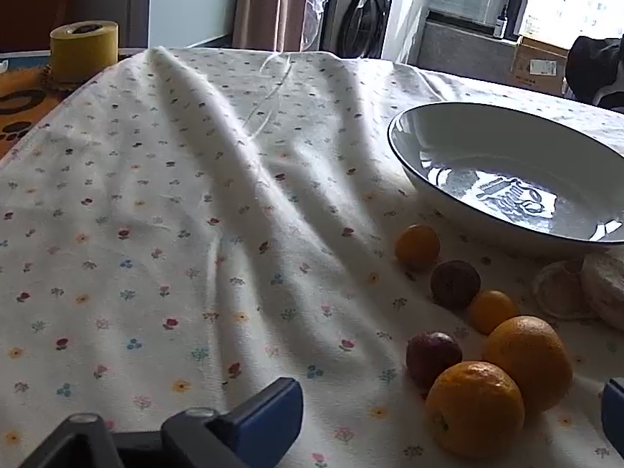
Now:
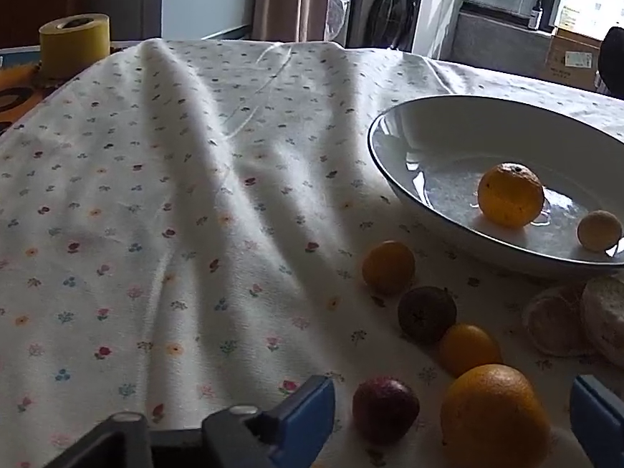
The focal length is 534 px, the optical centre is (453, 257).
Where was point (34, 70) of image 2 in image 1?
[42, 74]
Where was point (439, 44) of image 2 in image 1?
[406, 53]
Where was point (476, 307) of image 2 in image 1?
[493, 280]
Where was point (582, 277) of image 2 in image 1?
[579, 253]
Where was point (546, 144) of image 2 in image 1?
[534, 145]
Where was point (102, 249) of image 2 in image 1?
[153, 235]
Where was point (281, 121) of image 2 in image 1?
[296, 124]
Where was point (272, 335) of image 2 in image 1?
[325, 304]
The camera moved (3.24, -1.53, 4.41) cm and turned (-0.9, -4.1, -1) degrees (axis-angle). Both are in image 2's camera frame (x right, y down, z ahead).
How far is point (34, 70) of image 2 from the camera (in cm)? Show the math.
Match in image 1: (42, 74)
Lens distortion: too large to triangulate
Depth ≈ 40.6 cm
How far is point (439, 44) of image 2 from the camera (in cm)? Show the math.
Match in image 1: (406, 53)
Lens distortion: too large to triangulate
Depth ≈ 257.4 cm
